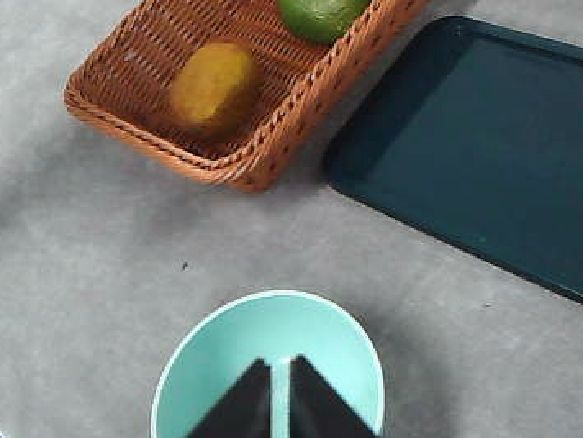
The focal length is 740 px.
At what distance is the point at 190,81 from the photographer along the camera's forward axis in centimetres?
50.5

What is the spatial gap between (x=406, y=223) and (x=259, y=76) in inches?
6.15

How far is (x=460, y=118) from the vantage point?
0.485 meters

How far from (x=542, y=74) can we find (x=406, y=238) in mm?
144

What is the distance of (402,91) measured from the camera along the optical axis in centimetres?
51.4

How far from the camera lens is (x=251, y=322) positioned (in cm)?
40.2

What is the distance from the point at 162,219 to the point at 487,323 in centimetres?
23.6

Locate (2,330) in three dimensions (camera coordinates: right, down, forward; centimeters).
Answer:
(-20.0, 7.7, 51.1)

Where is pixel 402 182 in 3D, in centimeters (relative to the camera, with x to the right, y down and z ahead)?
(7.0, -2.3, 47.1)

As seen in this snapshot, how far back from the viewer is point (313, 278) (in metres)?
0.458

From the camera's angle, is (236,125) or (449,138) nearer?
(449,138)

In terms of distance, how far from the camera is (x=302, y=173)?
1.659 ft

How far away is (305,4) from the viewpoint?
0.515 metres

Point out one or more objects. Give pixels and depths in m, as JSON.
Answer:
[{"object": "bowl", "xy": [264, 327], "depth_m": 0.405}, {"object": "golden oval fruit", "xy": [216, 86], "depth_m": 0.501}, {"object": "green fruit", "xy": [325, 0], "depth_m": 0.507}, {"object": "wicker basket", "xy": [151, 28], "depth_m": 0.564}, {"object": "plate", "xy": [559, 164], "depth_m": 0.444}]

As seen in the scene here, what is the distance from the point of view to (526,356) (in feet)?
1.284

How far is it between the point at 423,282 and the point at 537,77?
16.2 cm

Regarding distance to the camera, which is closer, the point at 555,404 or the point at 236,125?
the point at 555,404
